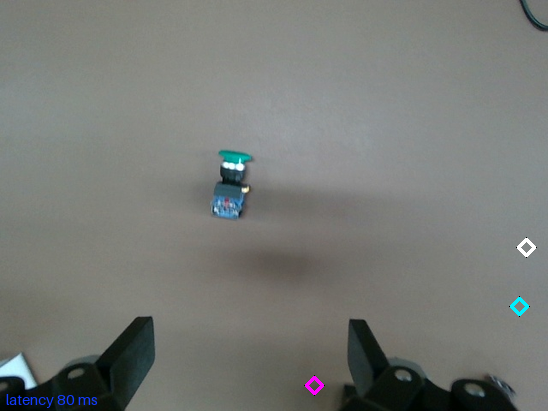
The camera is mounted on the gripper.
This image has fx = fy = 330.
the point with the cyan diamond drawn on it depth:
411mm
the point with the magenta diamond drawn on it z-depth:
446mm
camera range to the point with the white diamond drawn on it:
399mm
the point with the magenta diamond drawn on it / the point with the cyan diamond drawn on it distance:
281mm
